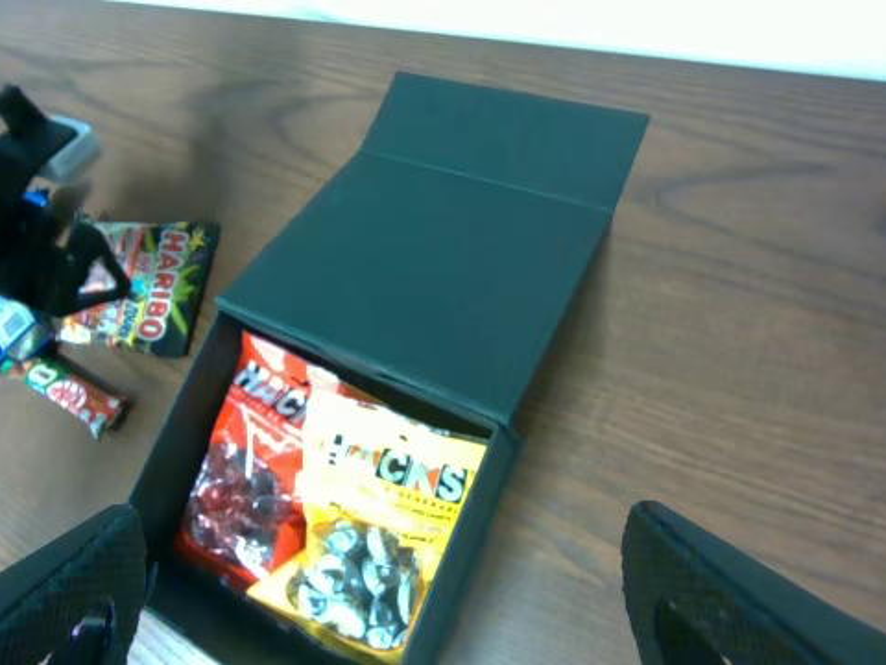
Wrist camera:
distance from fingertips to the yellow packet: 26.5 centimetres
